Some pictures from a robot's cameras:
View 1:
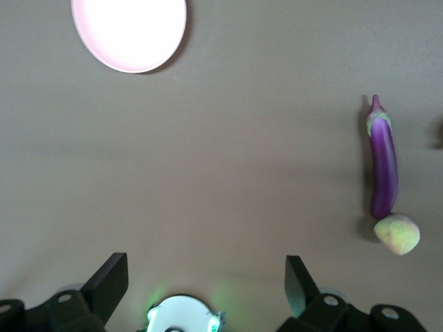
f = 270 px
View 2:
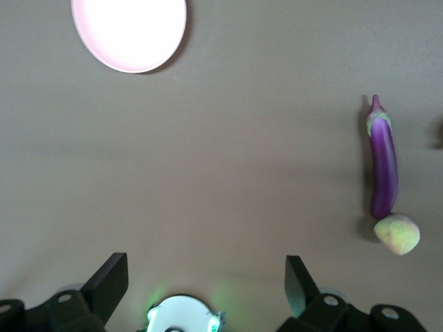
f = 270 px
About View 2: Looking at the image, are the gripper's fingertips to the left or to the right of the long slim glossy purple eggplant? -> left
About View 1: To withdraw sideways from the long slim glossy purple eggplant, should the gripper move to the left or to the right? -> left
